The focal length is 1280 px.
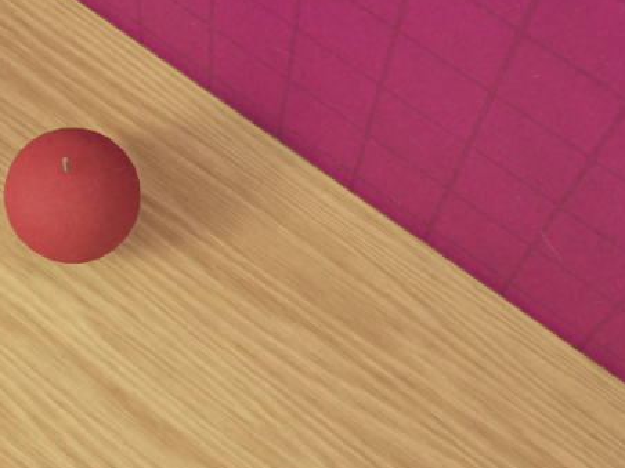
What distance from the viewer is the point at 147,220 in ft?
2.145

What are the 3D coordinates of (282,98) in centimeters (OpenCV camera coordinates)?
(-1.5, -6.7, 64.1)

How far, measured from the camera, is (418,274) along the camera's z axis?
25.82 inches

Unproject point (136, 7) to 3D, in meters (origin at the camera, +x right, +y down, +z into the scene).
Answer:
(-0.091, -0.118, 0.665)

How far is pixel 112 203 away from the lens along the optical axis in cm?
59.9

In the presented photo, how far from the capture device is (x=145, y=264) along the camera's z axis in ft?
2.115

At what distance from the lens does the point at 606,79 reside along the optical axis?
1.534ft

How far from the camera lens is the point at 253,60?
628 mm

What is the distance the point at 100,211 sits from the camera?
596 millimetres

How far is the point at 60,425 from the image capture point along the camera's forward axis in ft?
2.000

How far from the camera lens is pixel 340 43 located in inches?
22.18
